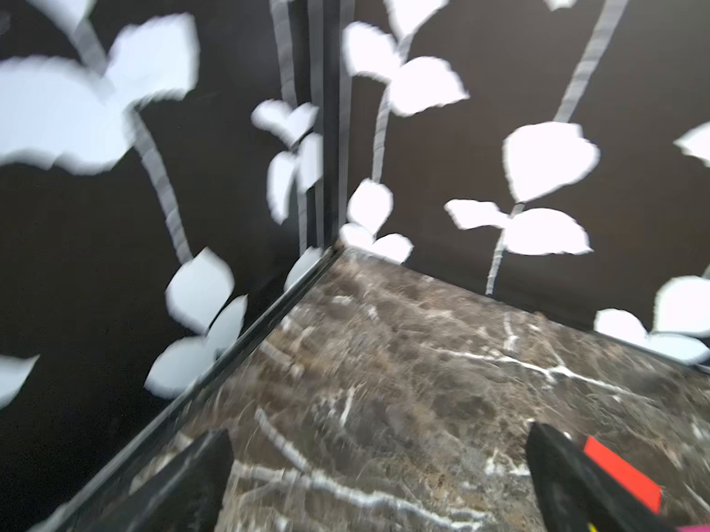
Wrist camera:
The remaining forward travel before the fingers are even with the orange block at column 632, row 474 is 108 millimetres.
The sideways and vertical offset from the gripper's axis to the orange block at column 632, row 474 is 240 millimetres to the right and 203 millimetres down.
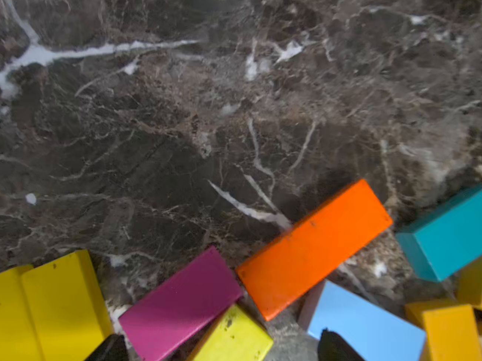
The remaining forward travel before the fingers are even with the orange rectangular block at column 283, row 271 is 42 millimetres.
